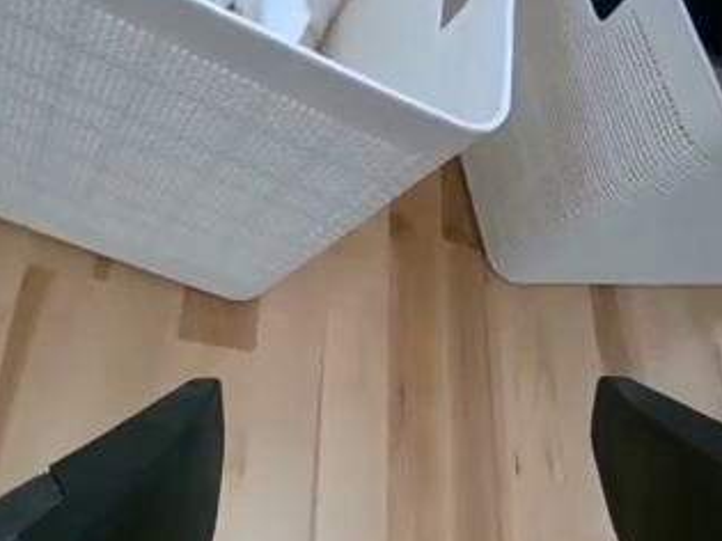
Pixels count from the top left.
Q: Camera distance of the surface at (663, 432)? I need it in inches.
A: 3.4 in
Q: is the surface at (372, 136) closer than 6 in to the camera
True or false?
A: false
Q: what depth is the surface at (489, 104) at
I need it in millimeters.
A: 291 mm
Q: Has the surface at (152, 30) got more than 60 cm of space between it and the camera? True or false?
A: false
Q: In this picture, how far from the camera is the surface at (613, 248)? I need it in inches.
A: 19.2 in
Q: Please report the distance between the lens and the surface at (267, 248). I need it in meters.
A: 0.374 m
